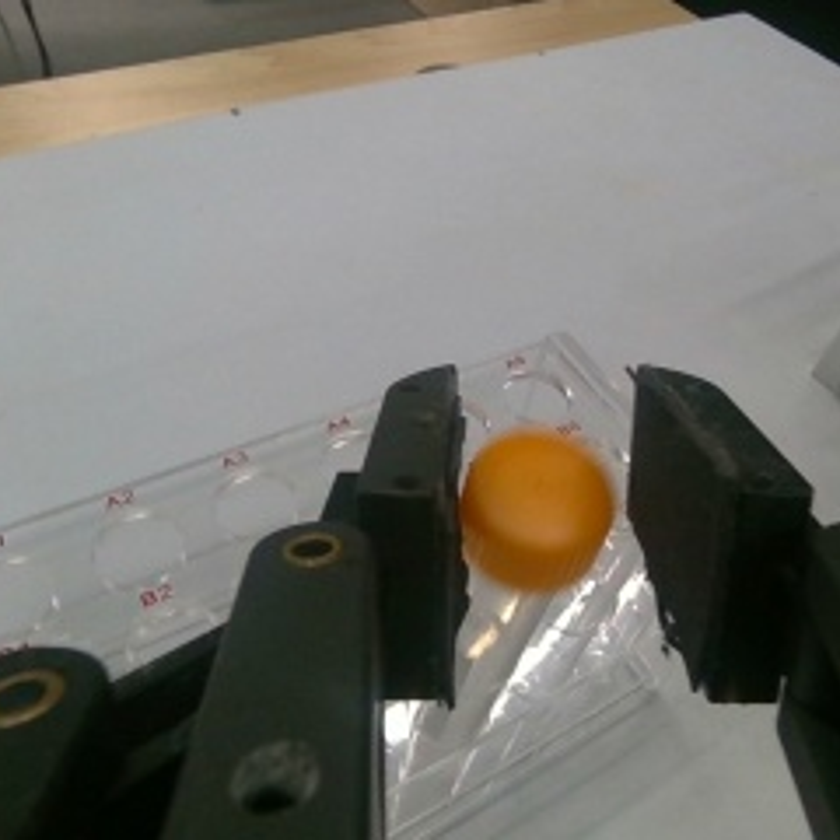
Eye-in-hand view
Query: The orange cap at (537,488) width, in cm?
Result: about 1.8 cm
